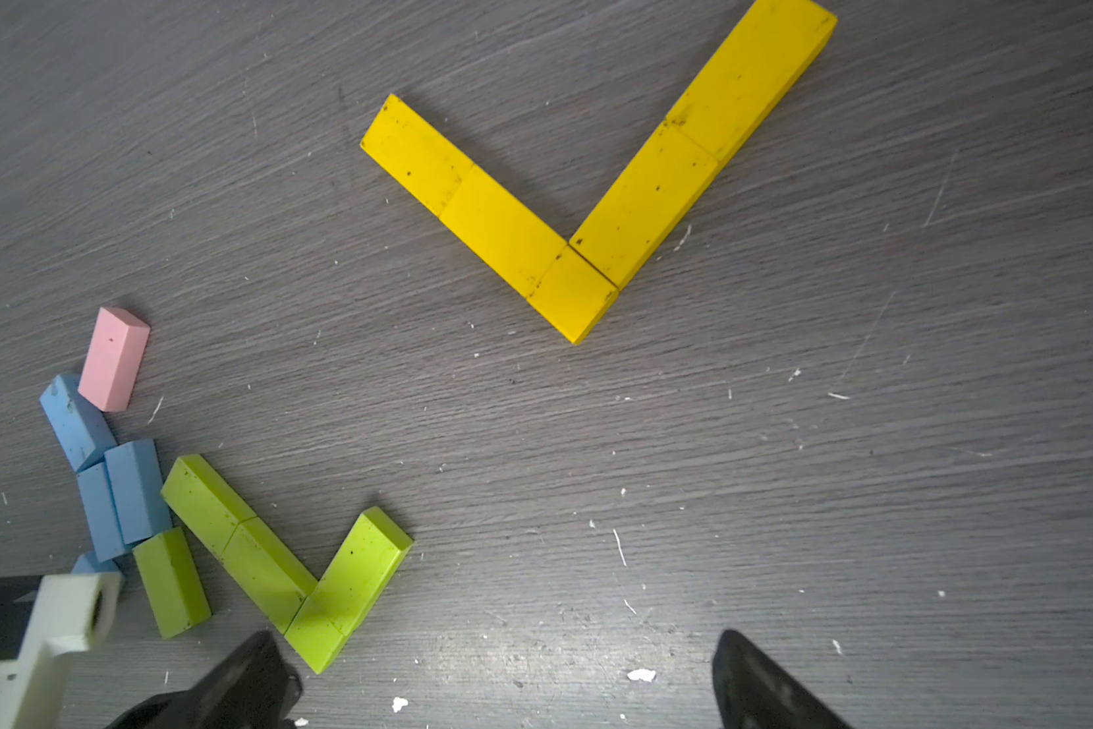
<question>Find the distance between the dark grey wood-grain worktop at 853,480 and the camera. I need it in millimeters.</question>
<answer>Somewhere near 180 mm.</answer>
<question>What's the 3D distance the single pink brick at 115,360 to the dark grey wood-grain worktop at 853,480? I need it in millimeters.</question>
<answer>approx 428 mm</answer>
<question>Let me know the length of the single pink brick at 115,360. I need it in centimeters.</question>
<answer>Approximately 6.6 cm.</answer>
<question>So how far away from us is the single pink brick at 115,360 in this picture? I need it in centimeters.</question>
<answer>Looks like 30.0 cm.</answer>
